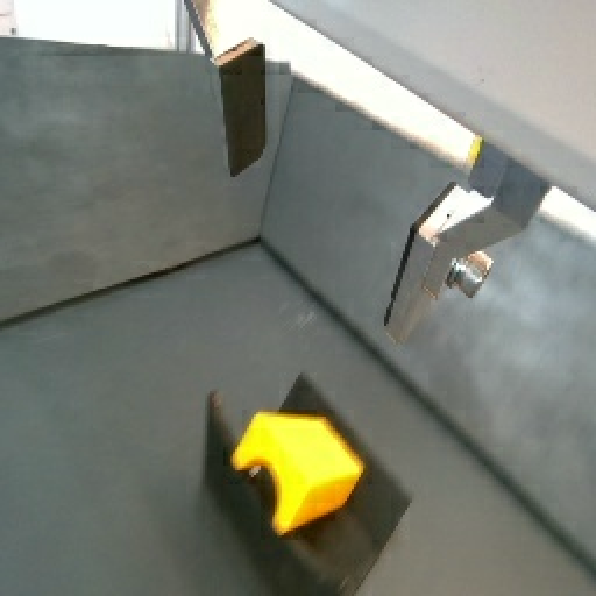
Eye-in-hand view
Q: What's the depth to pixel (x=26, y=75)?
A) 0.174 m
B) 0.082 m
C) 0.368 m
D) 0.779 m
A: C)
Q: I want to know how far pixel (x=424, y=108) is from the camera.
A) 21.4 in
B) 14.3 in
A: A)
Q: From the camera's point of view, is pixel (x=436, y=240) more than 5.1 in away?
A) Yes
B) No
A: B)
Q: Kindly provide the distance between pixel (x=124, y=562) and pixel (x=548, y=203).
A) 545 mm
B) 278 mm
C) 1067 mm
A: A)
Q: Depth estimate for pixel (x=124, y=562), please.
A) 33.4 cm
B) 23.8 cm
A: B)
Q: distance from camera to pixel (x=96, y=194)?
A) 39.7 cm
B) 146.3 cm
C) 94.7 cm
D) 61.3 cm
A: A)
